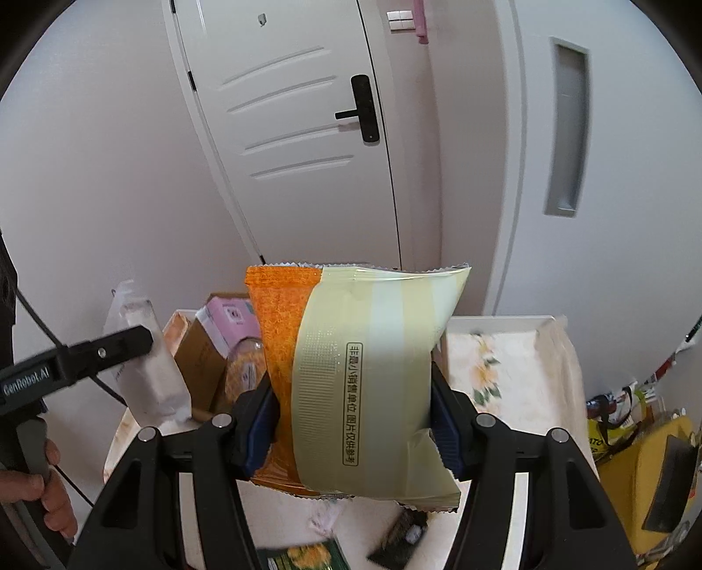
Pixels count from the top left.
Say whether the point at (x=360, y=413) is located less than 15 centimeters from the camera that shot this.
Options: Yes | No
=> Yes
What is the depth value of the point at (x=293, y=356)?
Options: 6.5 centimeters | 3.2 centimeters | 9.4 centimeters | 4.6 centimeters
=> 9.4 centimeters
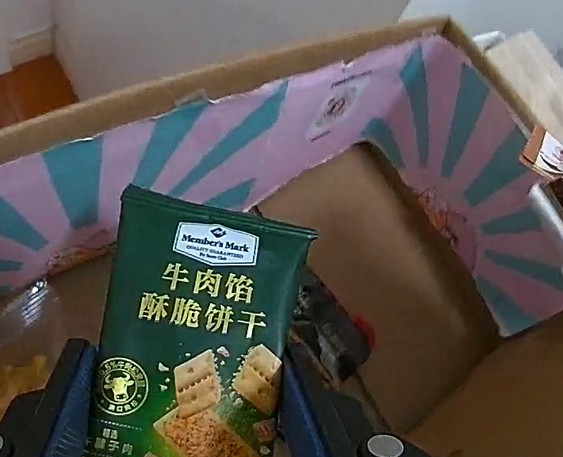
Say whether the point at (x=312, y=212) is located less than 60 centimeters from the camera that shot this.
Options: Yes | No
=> Yes
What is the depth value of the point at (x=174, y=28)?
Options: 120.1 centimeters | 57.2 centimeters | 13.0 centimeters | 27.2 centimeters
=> 57.2 centimeters
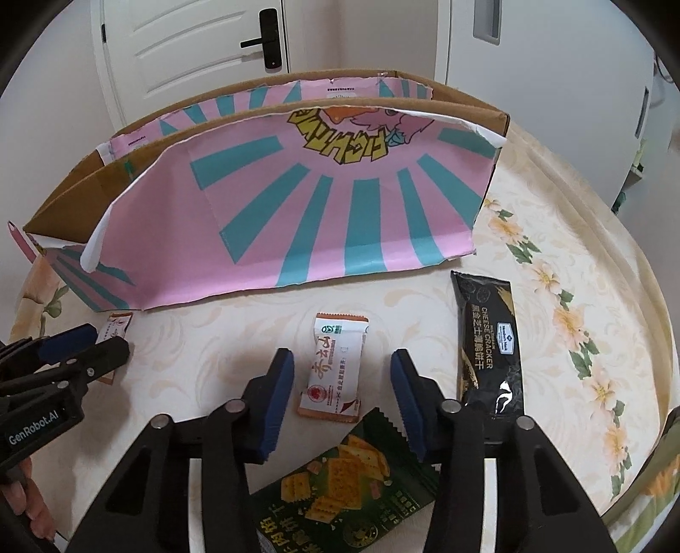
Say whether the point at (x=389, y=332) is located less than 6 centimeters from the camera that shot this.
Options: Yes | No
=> No
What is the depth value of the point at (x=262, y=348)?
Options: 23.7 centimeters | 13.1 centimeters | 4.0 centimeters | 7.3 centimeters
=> 13.1 centimeters
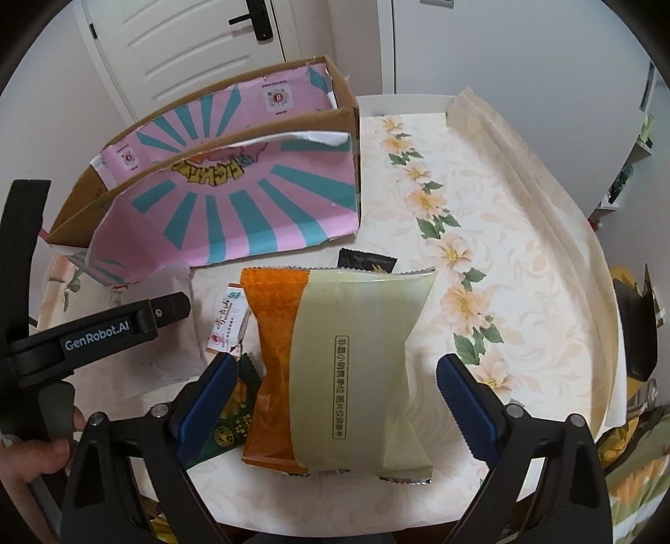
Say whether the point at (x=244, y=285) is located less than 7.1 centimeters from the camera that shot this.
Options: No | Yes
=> No
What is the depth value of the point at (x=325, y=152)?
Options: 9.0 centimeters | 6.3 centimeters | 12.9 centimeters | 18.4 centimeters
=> 12.9 centimeters
